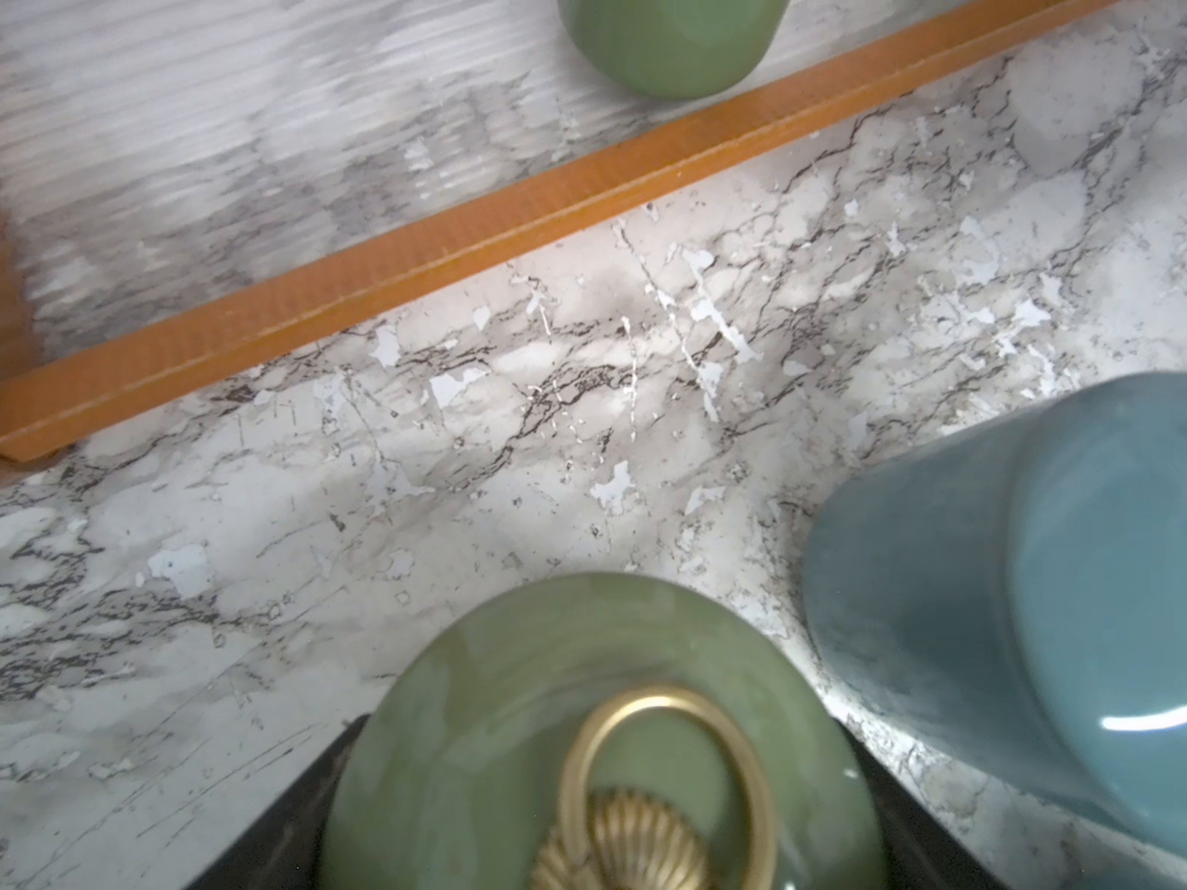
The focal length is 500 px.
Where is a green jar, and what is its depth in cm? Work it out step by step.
Position in the image: (676, 47)
Edges: (579, 49), (767, 49)
Apparent span = 767 - 579 = 188 px
Real span ≈ 5.8 cm
Depth = focal length × real span / apparent span = 500 × 5.8 / 188 = 15.4 cm
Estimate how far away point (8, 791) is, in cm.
12.5
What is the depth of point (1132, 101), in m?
0.207
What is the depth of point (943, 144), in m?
0.193
